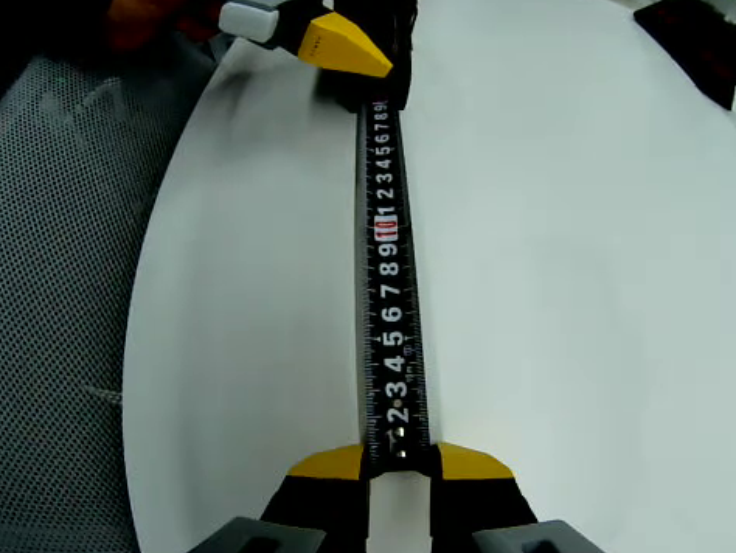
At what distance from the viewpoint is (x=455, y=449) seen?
0.307 feet

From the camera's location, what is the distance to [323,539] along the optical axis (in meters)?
0.050

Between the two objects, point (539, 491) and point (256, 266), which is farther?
point (256, 266)

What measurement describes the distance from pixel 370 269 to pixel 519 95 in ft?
0.544

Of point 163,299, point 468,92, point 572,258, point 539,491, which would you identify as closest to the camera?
point 539,491

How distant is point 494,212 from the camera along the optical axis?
0.508ft

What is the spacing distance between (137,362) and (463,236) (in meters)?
0.192

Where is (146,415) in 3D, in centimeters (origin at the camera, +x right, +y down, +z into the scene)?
(-12.5, 7.5, 14.1)

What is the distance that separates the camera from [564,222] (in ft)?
0.486

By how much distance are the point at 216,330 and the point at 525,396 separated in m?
0.149

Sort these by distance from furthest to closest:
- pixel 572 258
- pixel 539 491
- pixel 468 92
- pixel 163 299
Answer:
1. pixel 468 92
2. pixel 163 299
3. pixel 572 258
4. pixel 539 491

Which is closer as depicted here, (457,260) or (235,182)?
(457,260)

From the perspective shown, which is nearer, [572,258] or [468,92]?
[572,258]

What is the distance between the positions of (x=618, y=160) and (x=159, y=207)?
1.000 feet

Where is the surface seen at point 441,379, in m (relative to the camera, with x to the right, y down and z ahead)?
(0.031, 0.044, 0.132)

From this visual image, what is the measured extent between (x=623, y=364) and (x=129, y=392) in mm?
266

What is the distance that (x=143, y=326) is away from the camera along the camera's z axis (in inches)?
6.25

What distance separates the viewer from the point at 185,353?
15.0cm

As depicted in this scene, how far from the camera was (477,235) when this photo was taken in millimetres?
152

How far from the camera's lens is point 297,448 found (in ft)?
0.423

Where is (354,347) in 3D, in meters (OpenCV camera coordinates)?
(-0.006, 0.031, 0.141)

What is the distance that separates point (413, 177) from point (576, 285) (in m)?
0.100

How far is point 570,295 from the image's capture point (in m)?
0.135
